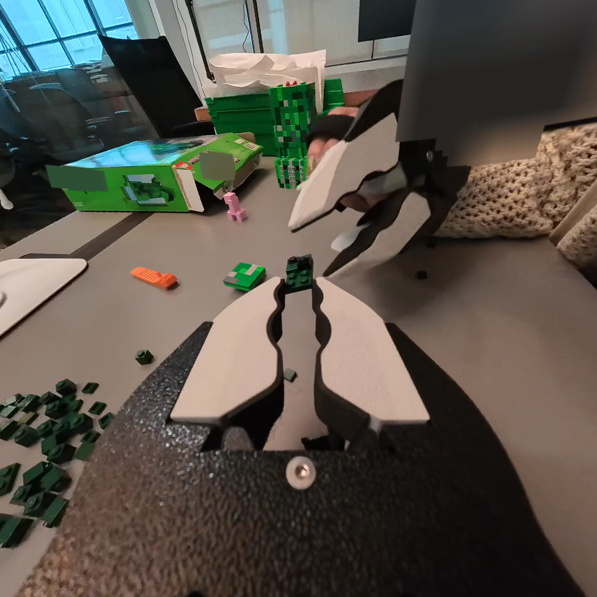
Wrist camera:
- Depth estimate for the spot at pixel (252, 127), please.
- About 0.613 m
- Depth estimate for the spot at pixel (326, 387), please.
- About 0.071 m
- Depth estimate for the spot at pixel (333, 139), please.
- About 0.173 m
